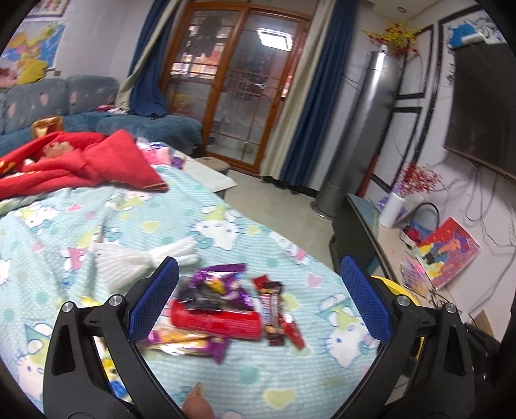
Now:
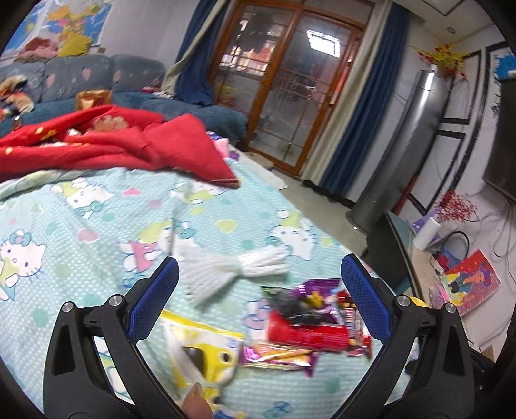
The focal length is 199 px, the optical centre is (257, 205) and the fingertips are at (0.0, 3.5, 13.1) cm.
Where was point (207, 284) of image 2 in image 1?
[116, 274]
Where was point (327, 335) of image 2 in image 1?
[231, 321]
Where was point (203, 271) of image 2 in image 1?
[112, 263]
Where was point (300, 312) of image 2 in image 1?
[194, 296]
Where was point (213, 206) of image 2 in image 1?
[141, 210]
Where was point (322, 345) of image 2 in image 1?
[227, 331]
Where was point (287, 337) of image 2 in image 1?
[187, 322]
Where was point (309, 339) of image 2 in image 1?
[209, 325]
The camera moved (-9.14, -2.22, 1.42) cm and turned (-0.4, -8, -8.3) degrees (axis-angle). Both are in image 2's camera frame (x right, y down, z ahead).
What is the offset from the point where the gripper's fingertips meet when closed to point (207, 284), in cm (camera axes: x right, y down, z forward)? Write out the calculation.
Same point in image 1: (116, 274)
Lens distortion: too large to triangulate
Depth by eye ≈ 17.8 cm
Right of the camera ≈ -4.8 cm
Down from the camera ≈ 7.7 cm
From the fingertips = (right, down, depth) − fingertips = (-4.8, 7.7, 17.8) − (0.0, 3.5, 13.1) = (-4.8, 4.2, 4.7) cm
Would the fingertips close on that exact spot? no
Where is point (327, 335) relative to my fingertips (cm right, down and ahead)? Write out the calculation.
Same point in image 1: (231, 321)
Lens distortion: too large to triangulate
Depth by eye ≈ 16.5 cm
Right of the camera ≈ 7.3 cm
Down from the camera ≈ 13.5 cm
From the fingertips = (right, down, depth) − fingertips = (7.3, 13.5, 16.5) − (0.0, 3.5, 13.1) = (7.3, 10.0, 3.4) cm
Would the fingertips close on that exact spot? no
